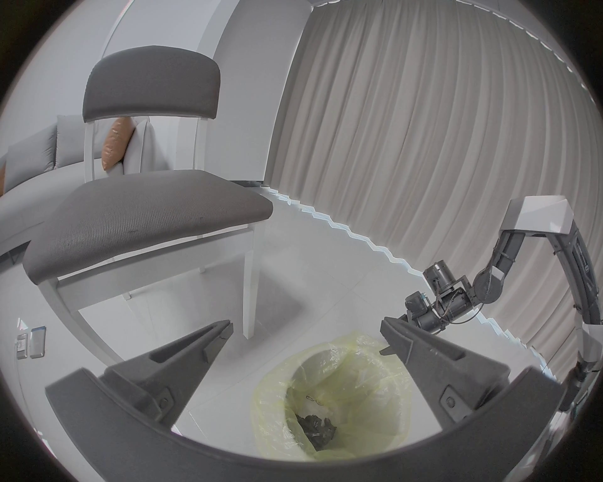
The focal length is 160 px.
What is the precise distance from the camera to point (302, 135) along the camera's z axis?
161.8 cm

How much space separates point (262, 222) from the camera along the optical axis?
0.930 feet

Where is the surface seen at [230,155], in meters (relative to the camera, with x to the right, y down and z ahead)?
(-0.827, -1.000, 1.648)

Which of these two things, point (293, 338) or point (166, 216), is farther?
point (293, 338)

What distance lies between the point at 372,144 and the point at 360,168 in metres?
0.23

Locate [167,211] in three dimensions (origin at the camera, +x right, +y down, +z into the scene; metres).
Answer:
(-0.167, -0.038, 0.164)

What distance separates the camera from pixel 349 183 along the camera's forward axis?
1.38 m

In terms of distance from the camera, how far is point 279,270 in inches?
32.03

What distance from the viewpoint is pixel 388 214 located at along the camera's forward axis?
4.004ft

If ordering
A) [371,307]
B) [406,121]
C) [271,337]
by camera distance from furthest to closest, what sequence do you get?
[406,121] → [371,307] → [271,337]

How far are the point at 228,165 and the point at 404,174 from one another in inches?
70.77

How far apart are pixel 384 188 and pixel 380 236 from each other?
1.336ft

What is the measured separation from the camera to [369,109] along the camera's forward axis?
1.08 meters

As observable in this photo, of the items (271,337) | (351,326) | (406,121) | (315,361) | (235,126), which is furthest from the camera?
(235,126)

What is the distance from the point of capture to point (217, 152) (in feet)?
4.98

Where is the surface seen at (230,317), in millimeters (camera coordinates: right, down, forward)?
(-254, 267, 520)

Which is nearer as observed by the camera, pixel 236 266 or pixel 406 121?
pixel 236 266

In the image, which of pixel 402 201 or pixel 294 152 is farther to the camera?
pixel 294 152

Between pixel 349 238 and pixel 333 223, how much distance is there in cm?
26.4

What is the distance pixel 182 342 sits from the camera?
58mm

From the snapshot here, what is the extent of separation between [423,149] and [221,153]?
6.347 ft

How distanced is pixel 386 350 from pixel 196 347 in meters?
0.35

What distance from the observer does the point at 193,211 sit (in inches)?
7.10
